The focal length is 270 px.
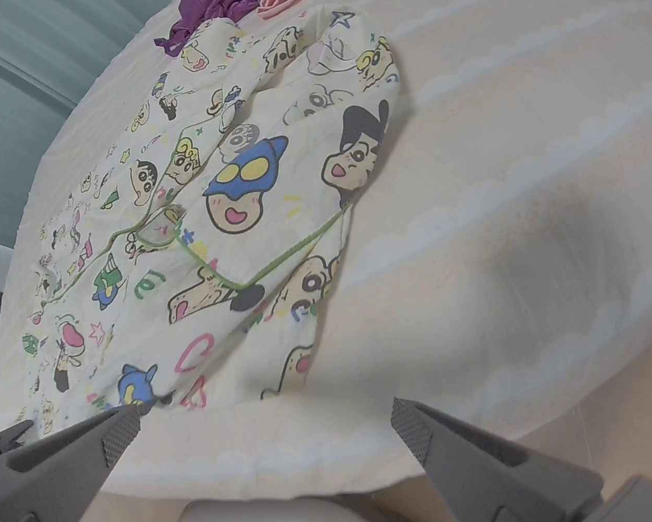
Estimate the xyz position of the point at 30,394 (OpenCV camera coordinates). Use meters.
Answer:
(-0.442, 0.211, 0.222)

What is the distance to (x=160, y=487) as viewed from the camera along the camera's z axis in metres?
0.129

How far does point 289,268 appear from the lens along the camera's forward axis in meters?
0.131

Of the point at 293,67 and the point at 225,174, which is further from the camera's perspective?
the point at 293,67

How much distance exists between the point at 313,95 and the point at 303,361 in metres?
0.163

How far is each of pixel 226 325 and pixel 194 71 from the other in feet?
0.948

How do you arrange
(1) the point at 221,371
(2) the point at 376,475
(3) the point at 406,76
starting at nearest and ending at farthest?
(2) the point at 376,475, (1) the point at 221,371, (3) the point at 406,76

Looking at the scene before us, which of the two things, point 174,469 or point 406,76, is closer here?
point 174,469

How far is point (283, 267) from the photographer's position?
5.16 inches

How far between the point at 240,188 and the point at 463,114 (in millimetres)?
132

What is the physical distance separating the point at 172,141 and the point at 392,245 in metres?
0.223

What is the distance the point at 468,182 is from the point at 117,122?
55.2 centimetres

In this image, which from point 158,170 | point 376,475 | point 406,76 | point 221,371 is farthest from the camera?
point 158,170

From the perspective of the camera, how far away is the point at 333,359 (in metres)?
0.123

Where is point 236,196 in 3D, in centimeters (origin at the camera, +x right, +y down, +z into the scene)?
(-4.5, -3.3, 13.0)

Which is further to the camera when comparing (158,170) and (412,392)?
(158,170)

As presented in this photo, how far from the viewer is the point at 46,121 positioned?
2.934 feet

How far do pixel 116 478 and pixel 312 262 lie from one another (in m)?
0.248

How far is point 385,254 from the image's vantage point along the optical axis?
5.15 inches

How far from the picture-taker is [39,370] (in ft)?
0.726

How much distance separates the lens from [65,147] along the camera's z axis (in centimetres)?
56.7

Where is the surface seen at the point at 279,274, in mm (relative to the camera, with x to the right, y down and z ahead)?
(-23, 7, 131)

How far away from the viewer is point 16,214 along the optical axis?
1148mm
